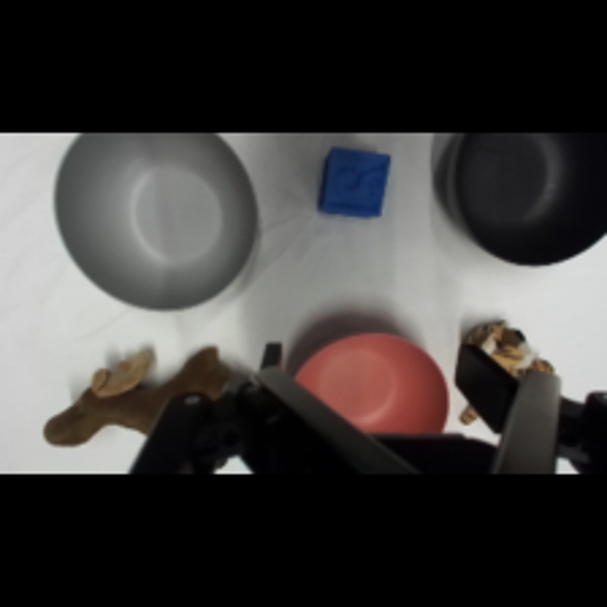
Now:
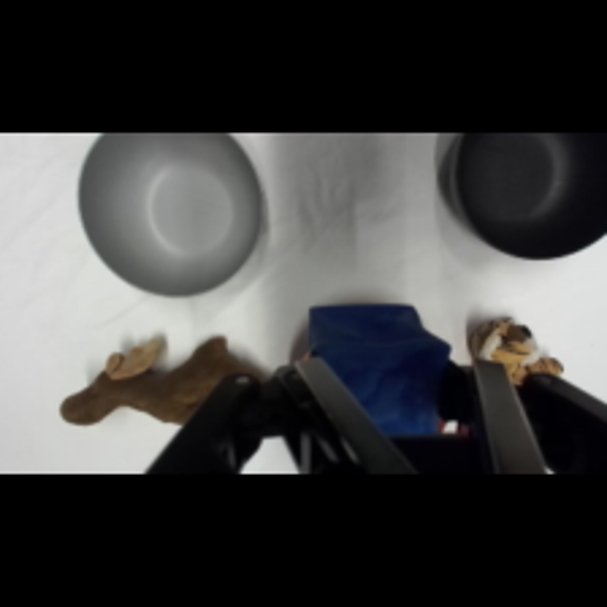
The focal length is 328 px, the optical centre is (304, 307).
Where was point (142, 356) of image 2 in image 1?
[130, 371]
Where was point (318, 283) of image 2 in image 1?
[312, 289]
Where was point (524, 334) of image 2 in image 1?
[518, 338]
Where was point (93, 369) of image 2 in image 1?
[77, 387]
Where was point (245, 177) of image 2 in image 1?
[235, 182]
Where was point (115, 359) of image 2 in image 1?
[101, 375]
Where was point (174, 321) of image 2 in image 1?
[162, 332]
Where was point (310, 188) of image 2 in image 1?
[303, 192]
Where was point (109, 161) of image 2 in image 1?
[87, 165]
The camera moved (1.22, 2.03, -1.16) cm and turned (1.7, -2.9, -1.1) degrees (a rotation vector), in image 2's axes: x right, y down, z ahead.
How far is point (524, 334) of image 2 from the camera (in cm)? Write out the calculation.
Match in image 1: (518, 338)
Lens distortion: small
Without the rotation = (518, 338) rotated by (-1.7, 2.9, 1.1) degrees = (543, 354)
Shift in y = 354 - 334 = 20 px
Pixels from centre = 354 - 307 = 47 px
Depth = (focal length · move down - pixels from centre · move ahead) / shift = (328 · 2.03 - 47 · (-1.16)) / 20 = (665.84 - (-54.52)) / 20 = 720.36 / 20 = 36.0 cm
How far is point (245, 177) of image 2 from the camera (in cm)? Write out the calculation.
Match in image 1: (235, 182)
Lens distortion: small
Without the rotation = (235, 182) rotated by (-1.7, 2.9, 1.1) degrees = (255, 193)
Shift in y = 193 - 177 = 16 px
Pixels from centre = 193 - 307 = -114 px
Depth = (focal length · move down - pixels from centre · move ahead) / shift = (328 · 2.03 - (-114) · (-1.16)) / 16 = (665.84 - 132.24) / 16 = 533.6 / 16 = 33.4 cm
